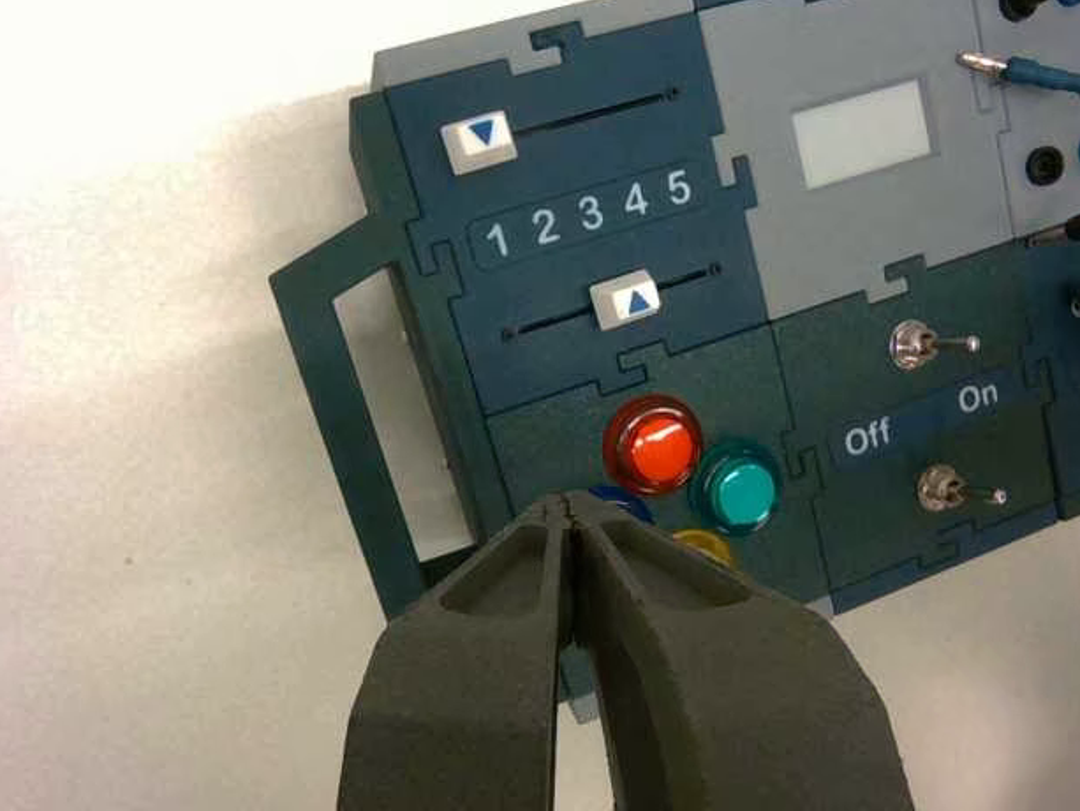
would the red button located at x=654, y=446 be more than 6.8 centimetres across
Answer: No
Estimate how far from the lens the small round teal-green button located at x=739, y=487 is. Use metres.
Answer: 0.243
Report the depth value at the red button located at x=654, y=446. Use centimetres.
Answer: 23.6
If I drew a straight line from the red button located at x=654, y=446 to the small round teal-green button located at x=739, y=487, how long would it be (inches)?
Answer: 1.3
